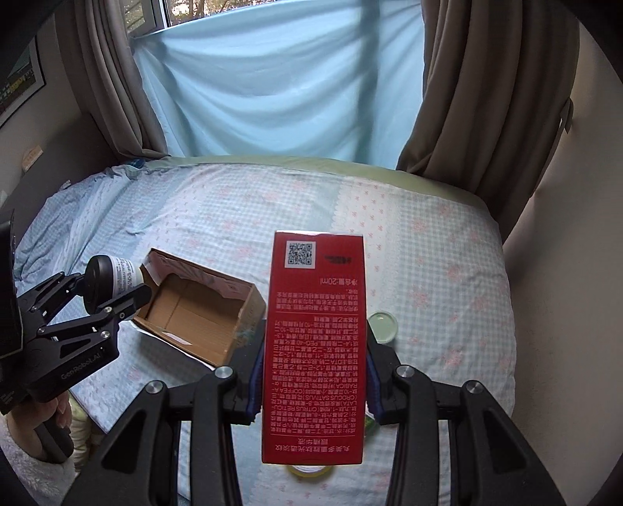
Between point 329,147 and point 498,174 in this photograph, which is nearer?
point 498,174

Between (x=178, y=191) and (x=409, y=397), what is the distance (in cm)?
92.6

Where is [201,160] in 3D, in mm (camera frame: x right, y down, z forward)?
(-452, -434, 835)

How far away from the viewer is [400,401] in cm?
6.5

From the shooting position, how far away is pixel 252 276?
551 millimetres

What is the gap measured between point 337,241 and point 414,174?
2.595ft

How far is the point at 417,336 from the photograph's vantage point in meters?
0.449

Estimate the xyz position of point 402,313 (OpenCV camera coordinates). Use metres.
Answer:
(0.193, 0.100, 0.479)

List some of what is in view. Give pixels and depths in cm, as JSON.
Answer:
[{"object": "bed", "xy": [448, 249], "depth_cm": 54.4}, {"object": "open cardboard box", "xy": [197, 311], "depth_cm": 50.9}, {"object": "red carton", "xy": [314, 346], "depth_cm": 8.6}]

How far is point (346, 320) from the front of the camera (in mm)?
90

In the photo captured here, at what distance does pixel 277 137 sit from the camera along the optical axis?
3.137 ft

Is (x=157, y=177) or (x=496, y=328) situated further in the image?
(x=157, y=177)

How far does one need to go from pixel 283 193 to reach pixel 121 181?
2.730 ft

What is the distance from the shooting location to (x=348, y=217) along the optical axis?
621 mm

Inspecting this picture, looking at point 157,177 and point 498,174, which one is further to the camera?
point 157,177

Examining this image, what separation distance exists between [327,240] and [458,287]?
20.59 inches

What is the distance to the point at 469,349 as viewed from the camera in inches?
16.19

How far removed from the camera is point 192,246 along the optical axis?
61.4 cm
